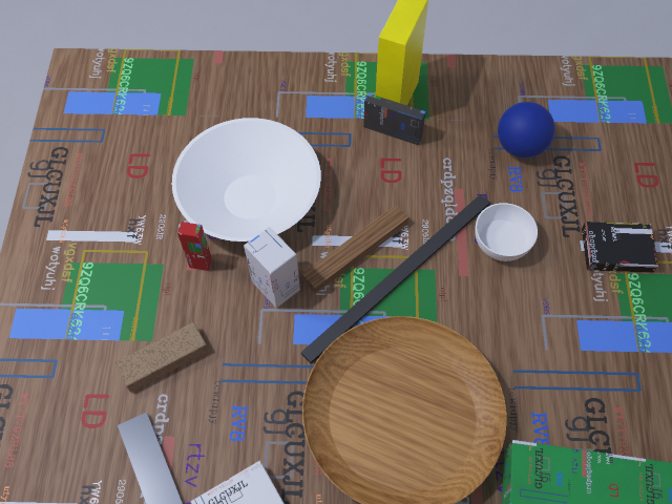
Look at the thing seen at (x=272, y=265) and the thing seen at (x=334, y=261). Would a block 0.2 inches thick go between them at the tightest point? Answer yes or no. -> yes
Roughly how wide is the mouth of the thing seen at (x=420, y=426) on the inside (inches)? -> 7.4 inches
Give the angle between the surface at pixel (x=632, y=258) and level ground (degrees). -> 1 deg
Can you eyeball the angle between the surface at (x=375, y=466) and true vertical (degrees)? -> 90 deg
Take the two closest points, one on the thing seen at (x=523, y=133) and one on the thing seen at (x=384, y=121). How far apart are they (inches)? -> 3.2 inches
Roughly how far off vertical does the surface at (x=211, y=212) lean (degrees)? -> 51 deg
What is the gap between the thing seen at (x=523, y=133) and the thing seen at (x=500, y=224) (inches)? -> 2.6 inches
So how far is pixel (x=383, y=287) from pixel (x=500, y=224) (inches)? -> 5.9 inches
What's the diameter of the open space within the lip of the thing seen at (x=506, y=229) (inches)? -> 2.4 inches
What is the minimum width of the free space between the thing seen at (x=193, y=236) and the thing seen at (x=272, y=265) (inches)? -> 1.9 inches
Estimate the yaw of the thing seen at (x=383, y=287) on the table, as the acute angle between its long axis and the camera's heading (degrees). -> 47 deg
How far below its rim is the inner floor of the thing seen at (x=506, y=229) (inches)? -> 0.9 inches
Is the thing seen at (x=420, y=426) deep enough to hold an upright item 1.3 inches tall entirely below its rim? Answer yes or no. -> no
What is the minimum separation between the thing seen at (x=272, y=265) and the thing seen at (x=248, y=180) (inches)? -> 0.4 inches
